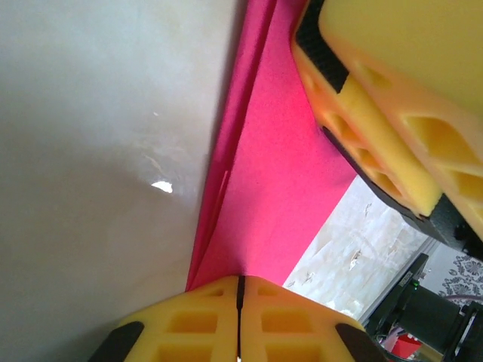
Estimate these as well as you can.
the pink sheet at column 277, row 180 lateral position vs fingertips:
1 cm right
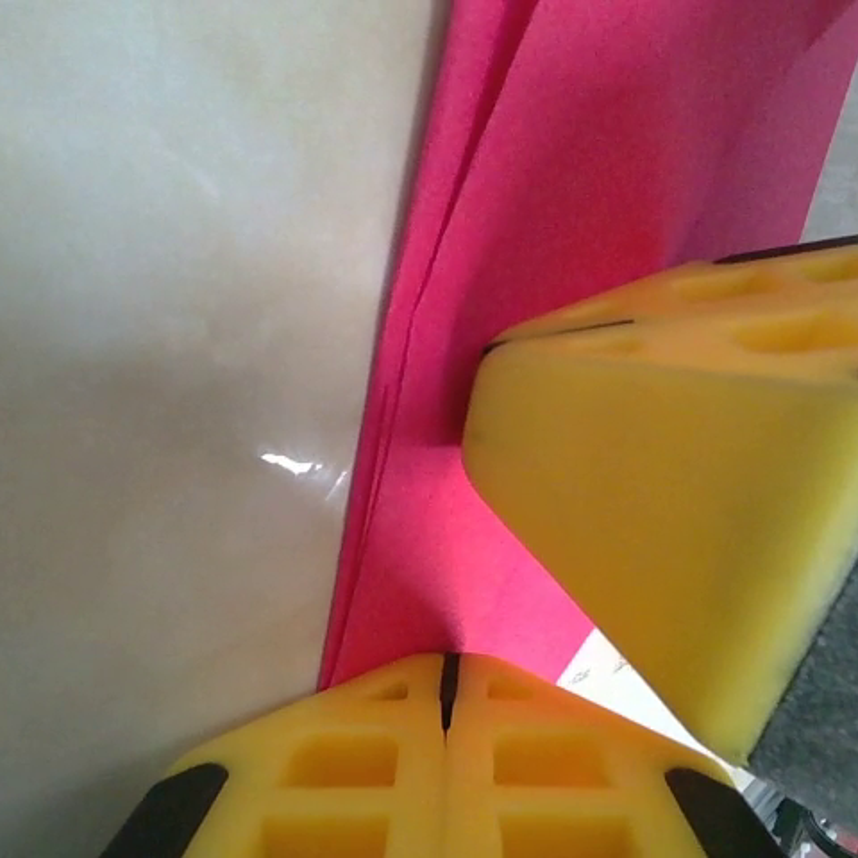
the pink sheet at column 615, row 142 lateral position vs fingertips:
2 cm right
